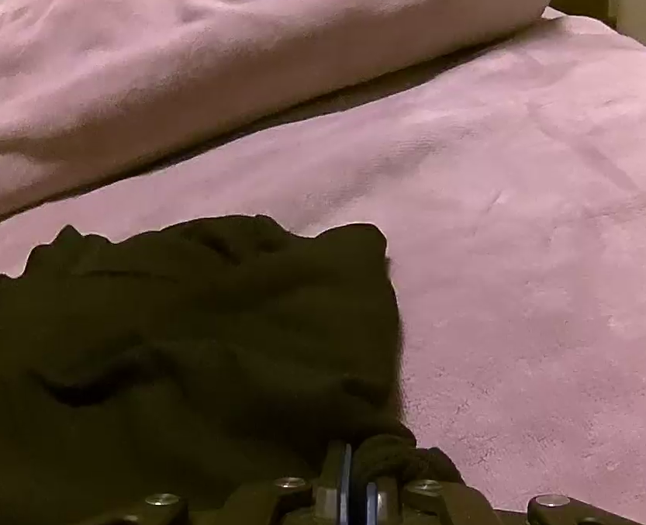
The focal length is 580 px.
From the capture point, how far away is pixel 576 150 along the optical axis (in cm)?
29.1

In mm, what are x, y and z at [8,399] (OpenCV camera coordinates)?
(-129, 53, 207)

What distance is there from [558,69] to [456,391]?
35.0cm

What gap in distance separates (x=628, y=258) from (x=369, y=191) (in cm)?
13.6

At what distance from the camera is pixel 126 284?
0.833 ft

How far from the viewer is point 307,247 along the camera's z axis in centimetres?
23.8

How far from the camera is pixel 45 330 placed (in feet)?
0.797

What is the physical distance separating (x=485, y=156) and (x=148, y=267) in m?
0.183

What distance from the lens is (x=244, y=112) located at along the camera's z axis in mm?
435

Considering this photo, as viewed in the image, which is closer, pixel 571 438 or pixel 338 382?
pixel 571 438

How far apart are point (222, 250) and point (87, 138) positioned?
0.754 ft

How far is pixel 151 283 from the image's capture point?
249 millimetres

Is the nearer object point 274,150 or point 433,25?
point 274,150

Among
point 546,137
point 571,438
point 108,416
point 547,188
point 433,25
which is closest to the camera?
point 571,438

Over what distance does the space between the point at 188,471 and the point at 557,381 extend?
0.381ft

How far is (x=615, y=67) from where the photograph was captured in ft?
1.383

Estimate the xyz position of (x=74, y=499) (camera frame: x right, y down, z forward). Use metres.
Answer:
(-0.079, 0.072, 0.158)

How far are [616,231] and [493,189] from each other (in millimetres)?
67

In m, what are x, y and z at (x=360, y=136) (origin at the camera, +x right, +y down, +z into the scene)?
(0.022, -0.078, 0.350)

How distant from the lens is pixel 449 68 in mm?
457

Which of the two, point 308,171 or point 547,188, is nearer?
point 547,188

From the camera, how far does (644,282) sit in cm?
19.4

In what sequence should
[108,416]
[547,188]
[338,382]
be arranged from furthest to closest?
[547,188]
[108,416]
[338,382]
